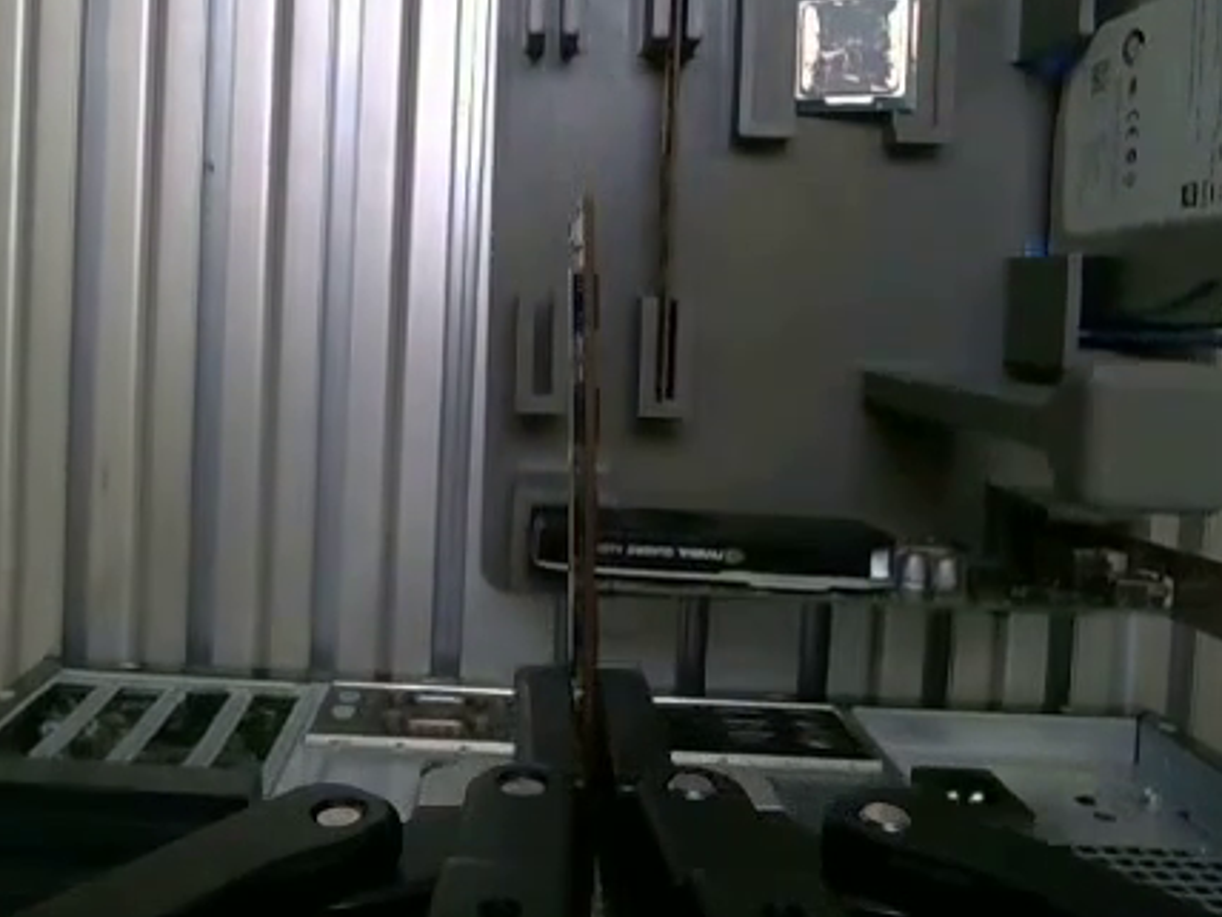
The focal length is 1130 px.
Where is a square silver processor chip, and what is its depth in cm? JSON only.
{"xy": [857, 35], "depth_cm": 33.4}
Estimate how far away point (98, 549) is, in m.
0.35
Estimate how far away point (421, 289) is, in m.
0.35
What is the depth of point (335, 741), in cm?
30.5
